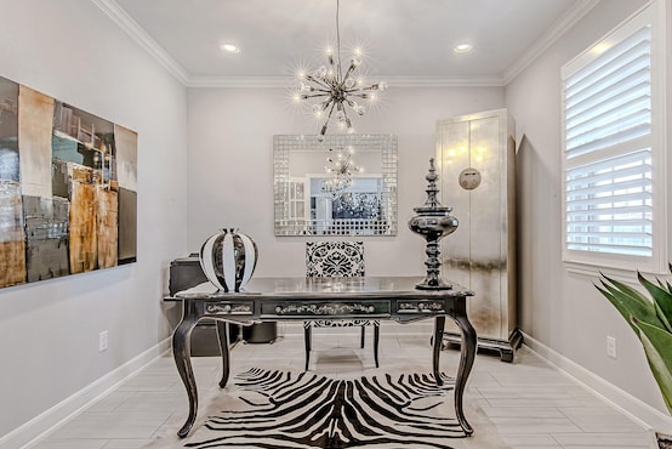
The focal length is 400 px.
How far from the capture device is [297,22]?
3066 mm

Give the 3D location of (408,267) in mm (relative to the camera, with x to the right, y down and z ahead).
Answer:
(772, 459, 4237)

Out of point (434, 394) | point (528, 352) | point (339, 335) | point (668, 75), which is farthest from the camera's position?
point (339, 335)

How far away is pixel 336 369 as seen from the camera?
319 centimetres

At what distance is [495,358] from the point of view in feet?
11.1

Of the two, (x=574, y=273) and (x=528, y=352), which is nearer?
(x=574, y=273)

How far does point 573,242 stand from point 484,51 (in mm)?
1864

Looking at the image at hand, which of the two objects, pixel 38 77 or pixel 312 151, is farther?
pixel 312 151

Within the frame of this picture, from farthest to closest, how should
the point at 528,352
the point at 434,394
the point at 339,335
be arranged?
the point at 339,335, the point at 528,352, the point at 434,394

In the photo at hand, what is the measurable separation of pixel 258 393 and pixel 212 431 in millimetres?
547

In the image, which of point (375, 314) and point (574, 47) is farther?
point (574, 47)

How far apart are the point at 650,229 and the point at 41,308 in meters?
3.30

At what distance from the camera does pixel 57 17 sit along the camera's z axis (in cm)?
238

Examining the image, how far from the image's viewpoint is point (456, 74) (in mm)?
4099

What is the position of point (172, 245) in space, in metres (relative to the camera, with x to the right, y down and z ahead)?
(-1.56, 0.21, 3.93)

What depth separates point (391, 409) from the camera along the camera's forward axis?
244 cm

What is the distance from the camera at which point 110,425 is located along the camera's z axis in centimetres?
234

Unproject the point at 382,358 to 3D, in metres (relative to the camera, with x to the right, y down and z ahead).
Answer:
(0.41, 1.16, 3.44)

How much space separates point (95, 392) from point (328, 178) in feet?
8.74

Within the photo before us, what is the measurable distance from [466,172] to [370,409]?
2.20 meters

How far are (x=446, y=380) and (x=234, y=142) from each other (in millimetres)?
3082

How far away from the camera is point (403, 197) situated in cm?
422

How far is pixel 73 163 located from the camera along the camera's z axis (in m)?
2.46
